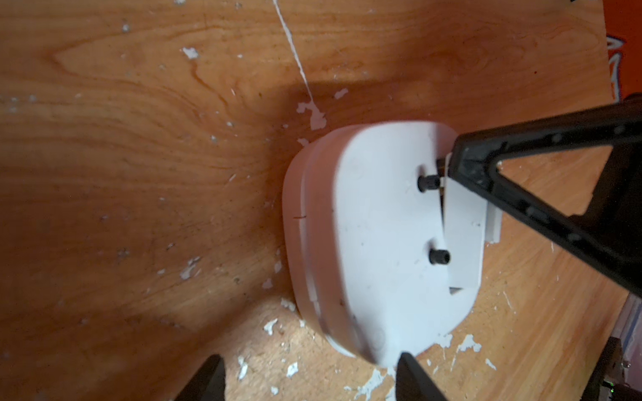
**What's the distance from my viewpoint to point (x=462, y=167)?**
0.121 metres.

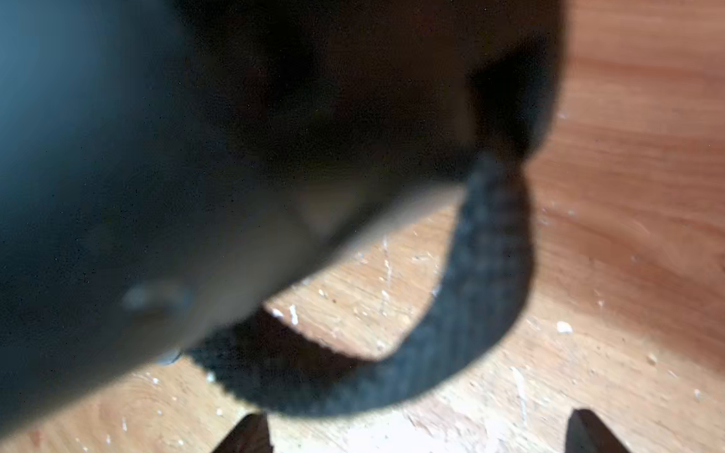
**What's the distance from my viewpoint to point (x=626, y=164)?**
0.150 metres.

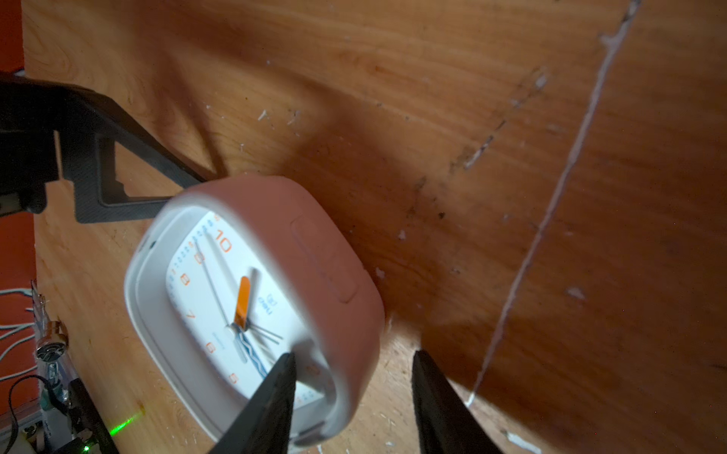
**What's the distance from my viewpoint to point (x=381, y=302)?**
0.107 metres.

